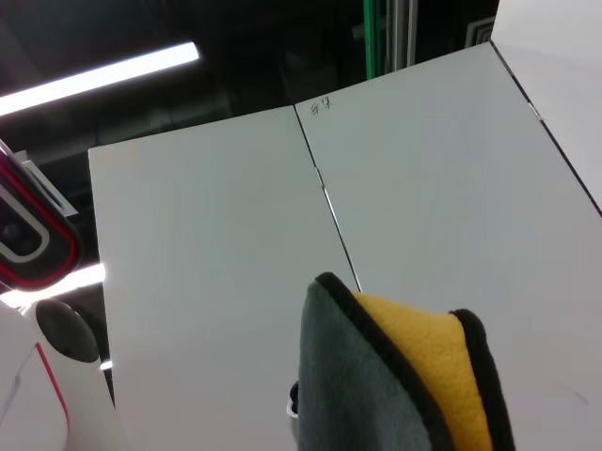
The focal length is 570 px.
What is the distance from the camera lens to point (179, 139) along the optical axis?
102.7 centimetres

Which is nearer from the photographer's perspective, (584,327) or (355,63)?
(584,327)

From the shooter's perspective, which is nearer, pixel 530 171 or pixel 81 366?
pixel 81 366

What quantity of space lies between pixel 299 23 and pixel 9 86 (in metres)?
1.287

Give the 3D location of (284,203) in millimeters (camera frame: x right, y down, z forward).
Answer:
(-38, -39, 940)

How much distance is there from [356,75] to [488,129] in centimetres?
193.4

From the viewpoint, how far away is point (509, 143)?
96.4 cm

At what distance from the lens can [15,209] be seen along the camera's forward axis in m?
0.291

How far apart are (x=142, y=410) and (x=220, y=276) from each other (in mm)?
218

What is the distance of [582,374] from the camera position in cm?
76.2

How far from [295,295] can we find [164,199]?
290 mm

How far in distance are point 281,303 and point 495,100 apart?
0.529 m

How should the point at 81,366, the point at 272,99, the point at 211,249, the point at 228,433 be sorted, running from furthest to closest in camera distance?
the point at 272,99 → the point at 211,249 → the point at 228,433 → the point at 81,366

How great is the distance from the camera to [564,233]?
2.850ft

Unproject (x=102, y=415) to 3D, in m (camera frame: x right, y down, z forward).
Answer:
(-0.159, 0.147, 0.446)

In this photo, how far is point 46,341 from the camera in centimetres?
44.1

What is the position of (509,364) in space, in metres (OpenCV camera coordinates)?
(0.273, 0.186, 0.776)

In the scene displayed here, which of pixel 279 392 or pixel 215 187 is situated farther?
pixel 215 187

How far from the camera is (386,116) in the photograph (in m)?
1.020

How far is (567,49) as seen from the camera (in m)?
0.897

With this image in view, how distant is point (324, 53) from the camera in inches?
107.83

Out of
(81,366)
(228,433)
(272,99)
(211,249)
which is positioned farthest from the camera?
(272,99)

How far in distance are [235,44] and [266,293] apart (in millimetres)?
2000
